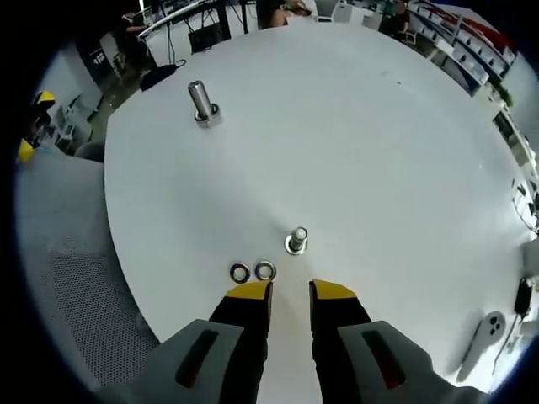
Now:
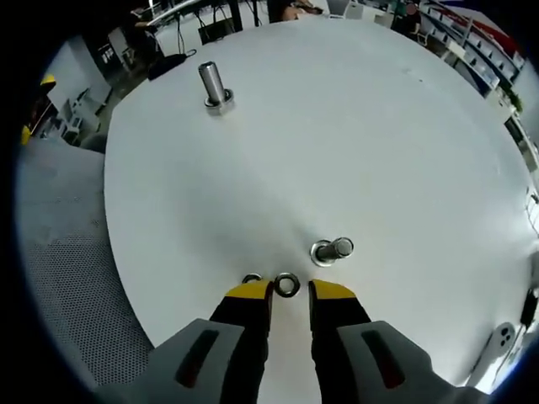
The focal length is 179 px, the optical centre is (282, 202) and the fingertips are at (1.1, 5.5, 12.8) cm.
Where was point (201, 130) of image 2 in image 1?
[191, 141]
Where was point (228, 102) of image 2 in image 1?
[215, 115]
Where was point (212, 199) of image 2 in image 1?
[203, 203]
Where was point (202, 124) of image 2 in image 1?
[192, 136]
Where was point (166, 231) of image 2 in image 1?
[164, 233]
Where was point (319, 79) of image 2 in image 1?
[299, 89]
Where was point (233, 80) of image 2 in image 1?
[220, 91]
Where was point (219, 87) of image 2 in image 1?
[206, 103]
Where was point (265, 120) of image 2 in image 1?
[248, 132]
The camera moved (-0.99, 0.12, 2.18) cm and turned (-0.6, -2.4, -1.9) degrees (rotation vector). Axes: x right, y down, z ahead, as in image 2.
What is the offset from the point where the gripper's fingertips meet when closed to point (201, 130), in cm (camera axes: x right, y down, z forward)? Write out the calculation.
Match in image 1: (191, 141)
Lens distortion: too large to triangulate
Depth by eye ≈ 17.6 cm
Right of the camera ≈ -9.1 cm
Down from the camera ≈ -8.3 cm
Offset = (right, down, depth) − fingertips = (-9.1, -8.3, 17.6) − (1.1, 5.5, 12.8) = (-10.2, -13.8, 4.8) cm
Is that point where the fingertips would close? no
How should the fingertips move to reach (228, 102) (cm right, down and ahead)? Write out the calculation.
Match in image 1: (215, 115)
Lens distortion: too large to triangulate
Depth by eye ≈ 17.0 cm
Right of the camera ≈ -6.0 cm
Down from the camera ≈ -11.3 cm
Offset = (right, down, depth) − fingertips = (-6.0, -11.3, 17.0) − (1.1, 5.5, 12.8) = (-7.1, -16.8, 4.2) cm
Is that point where the fingertips would close? no
